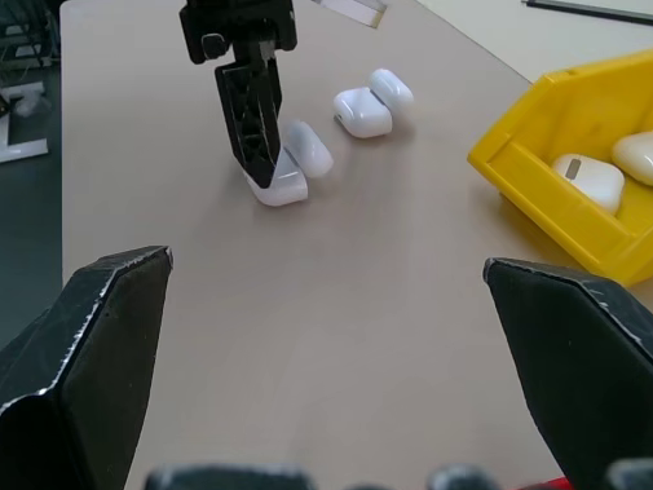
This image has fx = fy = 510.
I want the one farther from the camera, pixel (x=365, y=473) or pixel (x=418, y=175).
Options: pixel (x=365, y=473) | pixel (x=418, y=175)
pixel (x=418, y=175)
How far off is pixel (x=418, y=175) from pixel (x=365, y=473)?
Options: 14.0 in | 7.8 in | 25.4 in | 4.3 in
7.8 in
What is the true 3D distance from pixel (x=572, y=126) to pixel (x=49, y=313)?
Options: 12.8 in | 6.1 in
12.8 in
distance from camera to pixel (x=230, y=79)?
Options: 20.4 in | 10.1 in | 41.1 in | 82.9 in
10.1 in
Tell me: pixel (x=49, y=313) or pixel (x=320, y=291), which is nearer the camera?
Options: pixel (x=49, y=313) | pixel (x=320, y=291)
pixel (x=49, y=313)
I'd like the distance from the camera to pixel (x=104, y=238).
Options: 11.1 in | 21.0 in | 76.1 in | 40.0 in
11.1 in
please estimate depth for pixel (x=572, y=126)
Options: 26.2 in | 6.0 in | 12.5 in
12.5 in
